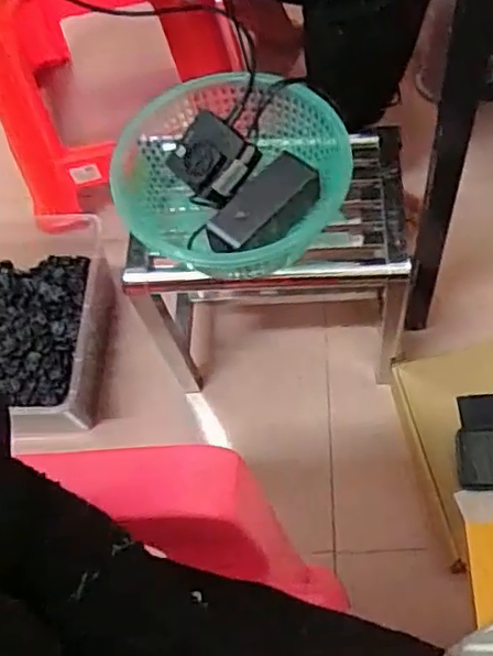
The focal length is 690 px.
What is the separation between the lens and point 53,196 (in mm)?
1221

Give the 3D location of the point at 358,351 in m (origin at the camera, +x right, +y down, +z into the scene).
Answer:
(0.171, 0.035, 1.034)

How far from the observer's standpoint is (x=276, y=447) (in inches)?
40.14

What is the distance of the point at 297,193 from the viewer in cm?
73.1

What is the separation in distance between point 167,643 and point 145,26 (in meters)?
1.190

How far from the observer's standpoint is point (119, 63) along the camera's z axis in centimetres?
141.0

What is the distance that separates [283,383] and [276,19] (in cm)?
69.0

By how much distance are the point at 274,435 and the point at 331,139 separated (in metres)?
0.452

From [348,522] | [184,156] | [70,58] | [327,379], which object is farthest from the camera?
[70,58]

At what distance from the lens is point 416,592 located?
86.9 cm

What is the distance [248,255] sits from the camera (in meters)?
0.670

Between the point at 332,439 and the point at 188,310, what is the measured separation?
28.0 centimetres

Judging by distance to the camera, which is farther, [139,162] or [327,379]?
[327,379]

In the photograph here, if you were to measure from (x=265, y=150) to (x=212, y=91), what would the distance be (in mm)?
95

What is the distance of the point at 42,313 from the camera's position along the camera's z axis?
42.13 inches

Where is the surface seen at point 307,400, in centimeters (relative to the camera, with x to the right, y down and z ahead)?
(9.4, 10.8, 103.8)

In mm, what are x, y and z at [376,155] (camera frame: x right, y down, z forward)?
(158, -207, 813)

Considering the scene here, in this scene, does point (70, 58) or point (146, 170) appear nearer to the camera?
point (146, 170)

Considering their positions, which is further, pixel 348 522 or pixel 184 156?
pixel 348 522

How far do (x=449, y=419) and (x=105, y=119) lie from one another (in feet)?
3.394

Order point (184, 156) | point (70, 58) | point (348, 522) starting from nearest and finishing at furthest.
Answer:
point (184, 156)
point (348, 522)
point (70, 58)

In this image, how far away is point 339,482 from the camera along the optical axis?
979 millimetres

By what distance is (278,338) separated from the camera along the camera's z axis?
1.070 meters
